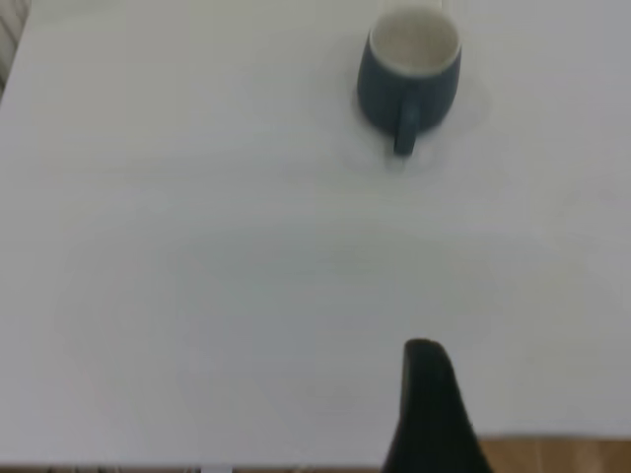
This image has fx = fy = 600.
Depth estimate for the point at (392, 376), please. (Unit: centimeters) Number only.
10.7

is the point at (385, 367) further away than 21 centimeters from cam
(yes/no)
no

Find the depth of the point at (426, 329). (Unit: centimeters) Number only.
51.9

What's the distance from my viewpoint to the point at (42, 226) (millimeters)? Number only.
558

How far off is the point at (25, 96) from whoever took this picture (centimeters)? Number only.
61.9

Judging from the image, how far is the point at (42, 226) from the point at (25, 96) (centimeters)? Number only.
15.4

